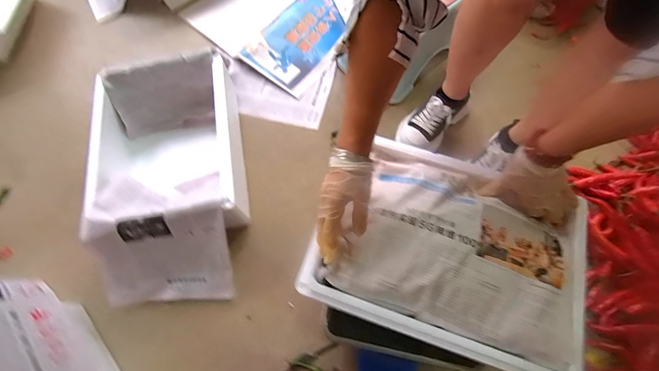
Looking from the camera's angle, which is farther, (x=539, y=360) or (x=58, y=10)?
(x=58, y=10)

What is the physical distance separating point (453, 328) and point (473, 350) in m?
0.04

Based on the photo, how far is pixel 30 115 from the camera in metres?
0.96

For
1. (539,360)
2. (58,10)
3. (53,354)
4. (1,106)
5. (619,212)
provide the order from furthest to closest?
(58,10) > (1,106) > (619,212) > (53,354) > (539,360)

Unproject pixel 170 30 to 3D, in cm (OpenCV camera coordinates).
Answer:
(-53.5, -52.0, 104.3)

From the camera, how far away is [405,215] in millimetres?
473

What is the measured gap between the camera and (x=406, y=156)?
0.55 metres

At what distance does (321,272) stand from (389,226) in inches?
4.83

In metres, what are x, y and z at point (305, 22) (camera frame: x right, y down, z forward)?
(-0.078, -0.518, 0.982)

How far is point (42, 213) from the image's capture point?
81.1 centimetres

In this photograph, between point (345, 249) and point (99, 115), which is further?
point (99, 115)

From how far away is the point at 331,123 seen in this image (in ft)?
2.79

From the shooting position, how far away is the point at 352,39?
1.098 ft

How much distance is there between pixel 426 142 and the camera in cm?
76.5

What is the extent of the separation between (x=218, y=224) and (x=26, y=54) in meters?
1.00

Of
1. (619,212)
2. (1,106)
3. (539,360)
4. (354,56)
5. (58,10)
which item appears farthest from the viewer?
(58,10)

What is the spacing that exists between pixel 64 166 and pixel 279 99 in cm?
67.0

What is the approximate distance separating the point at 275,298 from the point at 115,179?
17.16 inches

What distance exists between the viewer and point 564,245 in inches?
19.24

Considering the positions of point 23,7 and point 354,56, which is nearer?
point 354,56

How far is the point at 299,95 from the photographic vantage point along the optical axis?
0.89m

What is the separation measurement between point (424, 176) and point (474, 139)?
0.53 metres

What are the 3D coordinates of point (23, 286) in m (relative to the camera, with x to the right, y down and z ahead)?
(-0.547, 0.181, 0.554)
